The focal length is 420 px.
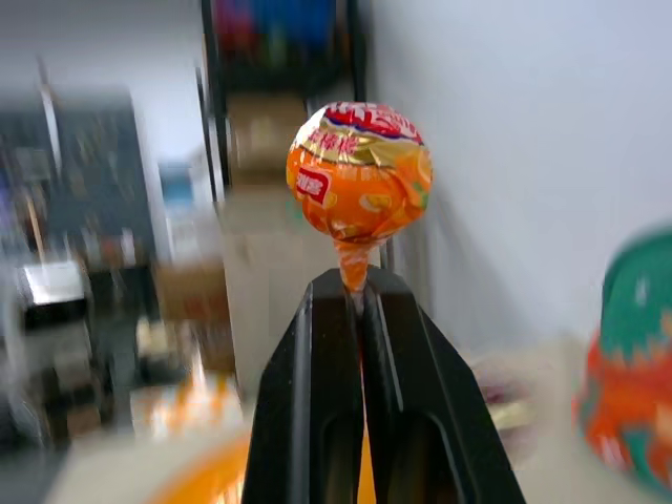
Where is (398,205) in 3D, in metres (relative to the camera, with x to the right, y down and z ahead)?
(0.013, -0.009, 0.079)

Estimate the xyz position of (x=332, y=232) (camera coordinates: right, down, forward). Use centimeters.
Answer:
(0.0, -0.4, 8.3)

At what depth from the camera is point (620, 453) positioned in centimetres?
42.4

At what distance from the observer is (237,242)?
3.340ft

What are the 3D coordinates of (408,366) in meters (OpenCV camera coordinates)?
(0.012, 0.018, 0.064)

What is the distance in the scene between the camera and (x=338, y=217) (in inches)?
3.16

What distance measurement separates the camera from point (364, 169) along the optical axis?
0.08 metres

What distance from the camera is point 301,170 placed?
85 millimetres

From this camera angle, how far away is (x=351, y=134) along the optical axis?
8.2 cm

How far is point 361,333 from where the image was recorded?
7.9 centimetres

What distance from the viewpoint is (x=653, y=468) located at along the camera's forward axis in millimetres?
394

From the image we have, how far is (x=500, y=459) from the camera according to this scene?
56mm

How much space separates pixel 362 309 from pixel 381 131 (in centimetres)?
3.6
